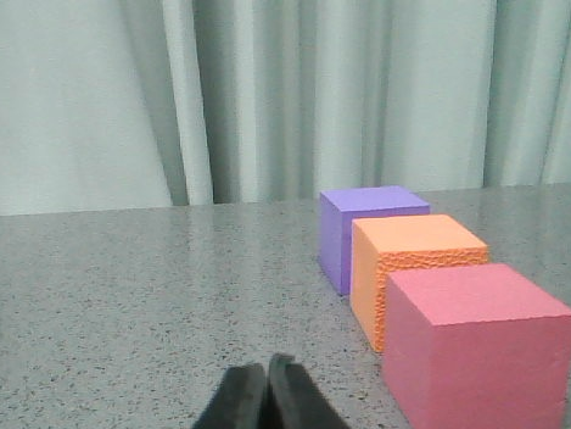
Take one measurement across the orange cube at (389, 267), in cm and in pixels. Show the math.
Real size ≈ 7.6 cm
Endpoints: (351, 299), (449, 217)
Size in the image = sqrt((449 - 351)^2 + (299 - 217)^2) = 128 px
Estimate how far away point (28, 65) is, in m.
0.590
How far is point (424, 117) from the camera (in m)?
0.656
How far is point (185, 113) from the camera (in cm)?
62.1
